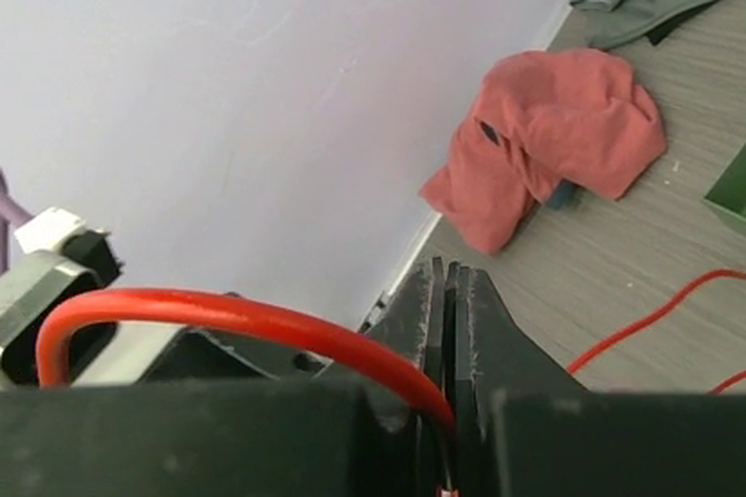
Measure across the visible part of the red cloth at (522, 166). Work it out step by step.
True span ≈ 23.9 cm
Edge pixels: (460, 229), (625, 64)
Span in pixels = √((625 - 460)² + (229 - 64)²) = 233 px
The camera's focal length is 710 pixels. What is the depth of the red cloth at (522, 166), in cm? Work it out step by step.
Depth = focal length · true span / span in pixels = 710 · 23.9 / 233 = 72.8 cm
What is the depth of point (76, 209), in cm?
67.2
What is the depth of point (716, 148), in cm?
63.4
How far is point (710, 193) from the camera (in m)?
0.554
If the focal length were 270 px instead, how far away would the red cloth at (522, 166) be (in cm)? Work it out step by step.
Depth = focal length · true span / span in pixels = 270 · 23.9 / 233 = 27.7 cm
